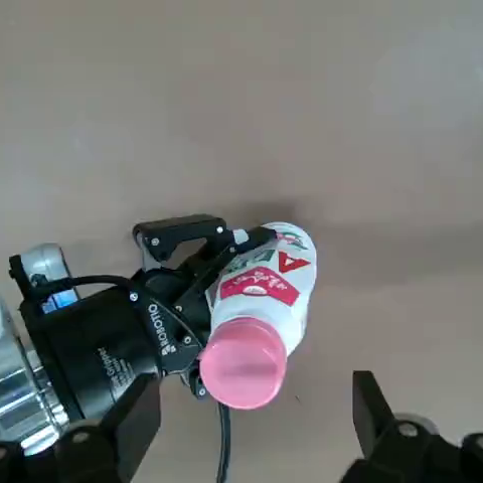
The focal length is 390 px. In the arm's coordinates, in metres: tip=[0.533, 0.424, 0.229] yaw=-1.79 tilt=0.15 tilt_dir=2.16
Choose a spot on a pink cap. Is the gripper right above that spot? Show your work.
Pink cap: at (244, 364)
Where the gripper would land: (267, 348)
Error right in the image ≈ -0.011 m
Error up in the image ≈ -0.007 m
Image right, in the arm's axes = (cos(yaw), sin(yaw)) = (cos(-1.79), sin(-1.79)) = (-0.217, -0.976)
Image up, in the arm's axes = (-sin(yaw), cos(yaw)) = (0.976, -0.217)
Move = error right × image right + error up × image up = -0.011 × (-0.217, -0.976) + (-0.007) × (0.976, -0.217) = (-0.004, 0.012) m
Target = tip + move = (0.533, 0.424) + (-0.004, 0.012) = (0.529, 0.436) m
Length of the move = √((-0.004)² + 0.012²) = 0.013 m
Lined up (within 0.02 m)? 0.013 < 0.02, so yes
